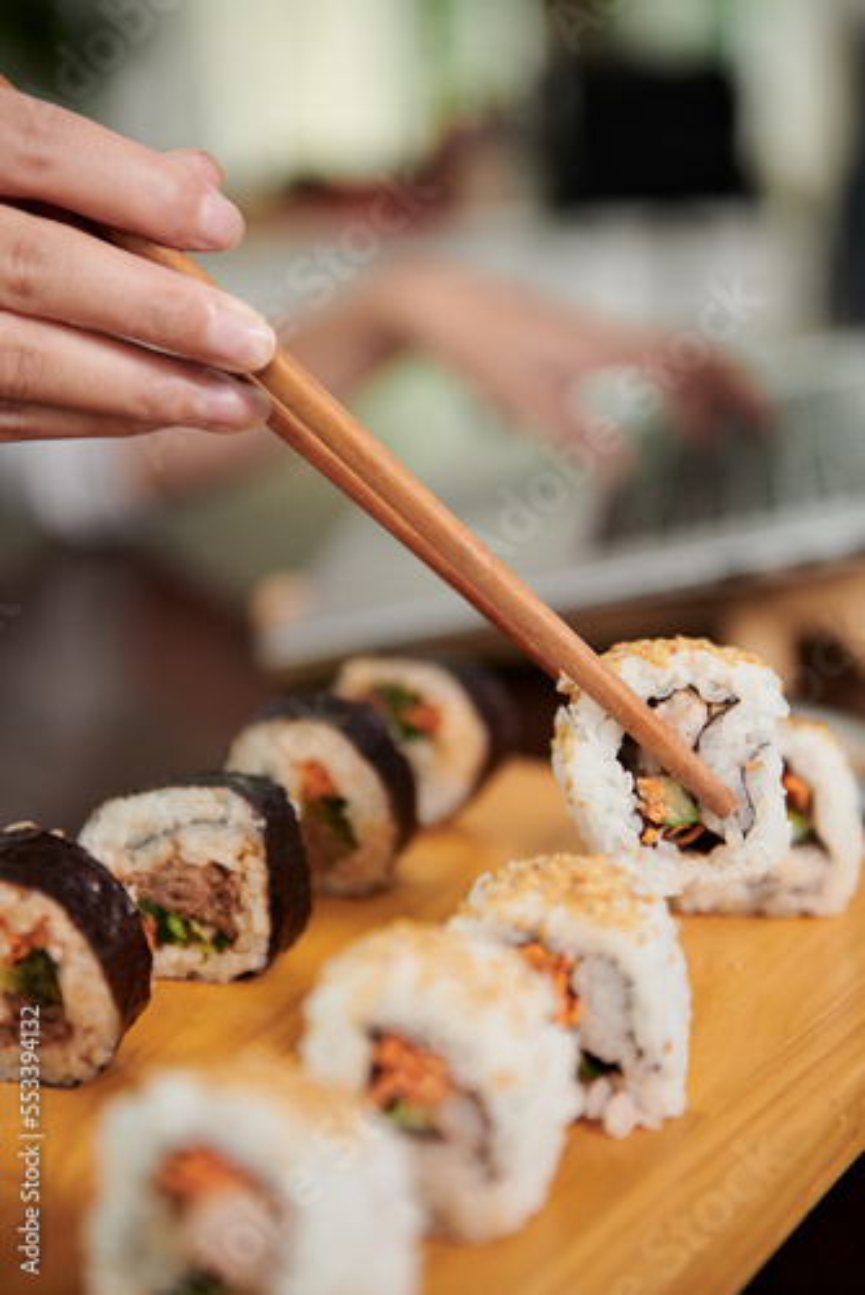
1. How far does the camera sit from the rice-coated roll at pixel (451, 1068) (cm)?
30.3 centimeters
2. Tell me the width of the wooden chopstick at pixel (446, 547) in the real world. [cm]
0.8 centimeters
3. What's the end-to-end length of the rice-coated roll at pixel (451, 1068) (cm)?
5.0 centimeters
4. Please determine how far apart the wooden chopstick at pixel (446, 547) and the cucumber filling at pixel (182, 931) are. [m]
0.105 meters
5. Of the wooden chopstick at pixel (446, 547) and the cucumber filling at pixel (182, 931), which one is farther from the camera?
the cucumber filling
